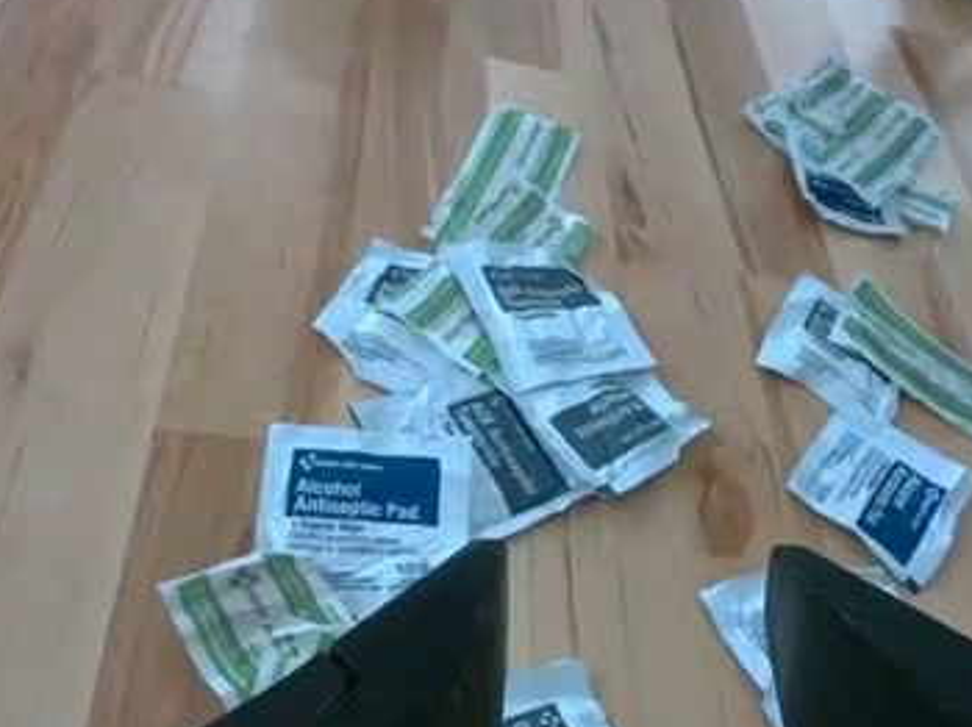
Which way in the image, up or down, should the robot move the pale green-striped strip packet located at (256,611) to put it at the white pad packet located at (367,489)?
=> Up.
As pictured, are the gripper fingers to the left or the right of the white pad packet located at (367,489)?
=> Right.
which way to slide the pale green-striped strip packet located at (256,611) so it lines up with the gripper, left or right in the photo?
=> Right.
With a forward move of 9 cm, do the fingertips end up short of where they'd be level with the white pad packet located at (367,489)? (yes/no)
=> Yes.
